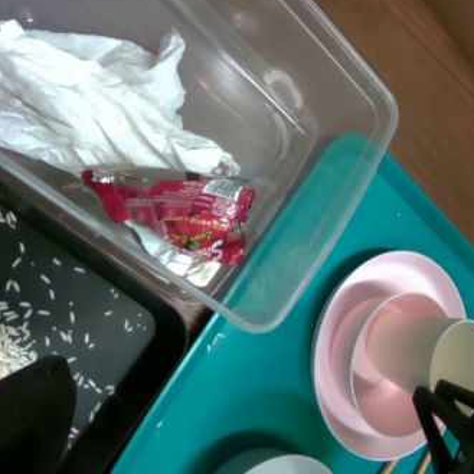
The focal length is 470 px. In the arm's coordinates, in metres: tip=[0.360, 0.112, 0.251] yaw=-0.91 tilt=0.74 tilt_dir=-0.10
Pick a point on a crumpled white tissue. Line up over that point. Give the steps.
Crumpled white tissue: pixel (82, 92)
Spot straight below the gripper: (95, 282)
Offset right in the image ≈ -0.016 m
Offset up in the image ≈ 0.114 m
Image right, in the arm's axes = (cos(yaw), sin(yaw)) = (cos(-0.91), sin(-0.91)) = (0.614, -0.790)
Image up, in the arm's axes = (-sin(yaw), cos(yaw)) = (0.790, 0.614)
Move = offset right * image right + offset up * image up = -0.016 * (0.614, -0.790) + 0.114 * (0.790, 0.614) = (0.080, 0.083) m
New position = tip + move = (0.360, 0.112) + (0.080, 0.083) = (0.440, 0.195) m
Distance to move = sqrt(0.080^2 + 0.083^2) = 0.115 m
Already lined up (within 0.02 m)? 0.115 >= 0.02, so no
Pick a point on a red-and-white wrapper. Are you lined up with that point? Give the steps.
Red-and-white wrapper: pixel (177, 213)
Spot straight below the gripper: (95, 282)
Offset right in the image ≈ 0.042 m
Offset up in the image ≈ 0.046 m
Image right, in the arm's axes = (cos(yaw), sin(yaw)) = (cos(-0.91), sin(-0.91)) = (0.614, -0.790)
Image up, in the arm's axes = (-sin(yaw), cos(yaw)) = (0.790, 0.614)
Move = offset right * image right + offset up * image up = 0.042 * (0.614, -0.790) + 0.046 * (0.790, 0.614) = (0.062, -0.005) m
New position = tip + move = (0.360, 0.112) + (0.062, -0.005) = (0.422, 0.107) m
Distance to move = sqrt(0.062^2 + (-0.005)^2) = 0.062 m
Lined up (within 0.02 m)? 0.062 >= 0.02, so no
